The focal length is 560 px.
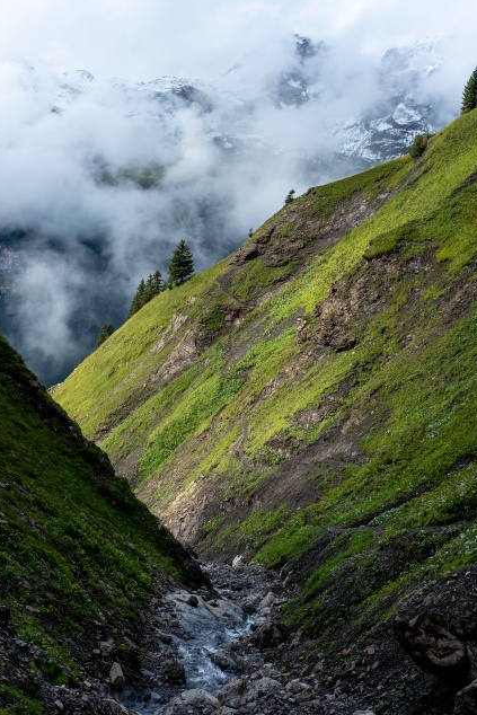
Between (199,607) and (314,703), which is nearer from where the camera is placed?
(314,703)

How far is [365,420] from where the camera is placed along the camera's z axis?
51.0 metres

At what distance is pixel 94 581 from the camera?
2375 centimetres

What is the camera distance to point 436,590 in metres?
16.3

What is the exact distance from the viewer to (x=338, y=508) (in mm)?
40307

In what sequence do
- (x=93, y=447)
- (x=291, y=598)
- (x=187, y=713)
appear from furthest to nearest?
(x=93, y=447)
(x=291, y=598)
(x=187, y=713)

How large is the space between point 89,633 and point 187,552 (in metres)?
19.4

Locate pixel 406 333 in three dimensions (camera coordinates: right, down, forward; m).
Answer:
(17.95, -2.58, 59.45)

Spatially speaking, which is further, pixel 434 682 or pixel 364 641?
pixel 364 641

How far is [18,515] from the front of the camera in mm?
23693

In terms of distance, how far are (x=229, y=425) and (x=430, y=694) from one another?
2458 inches

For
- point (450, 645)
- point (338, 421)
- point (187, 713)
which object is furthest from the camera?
point (338, 421)

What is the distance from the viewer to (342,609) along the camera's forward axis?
2389 cm

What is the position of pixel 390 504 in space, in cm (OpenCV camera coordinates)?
(930, 899, 3391)

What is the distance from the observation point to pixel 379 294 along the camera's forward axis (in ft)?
227

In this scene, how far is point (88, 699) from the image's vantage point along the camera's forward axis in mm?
14834

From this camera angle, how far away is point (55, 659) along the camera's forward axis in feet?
52.0

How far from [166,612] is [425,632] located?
1563cm

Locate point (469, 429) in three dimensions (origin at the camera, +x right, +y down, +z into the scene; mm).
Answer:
(14490, 4494, 34847)

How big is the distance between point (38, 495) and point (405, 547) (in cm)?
1795

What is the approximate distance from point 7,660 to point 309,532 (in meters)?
27.3

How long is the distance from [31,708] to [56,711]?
52.0 inches

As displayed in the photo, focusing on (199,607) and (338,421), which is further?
(338,421)
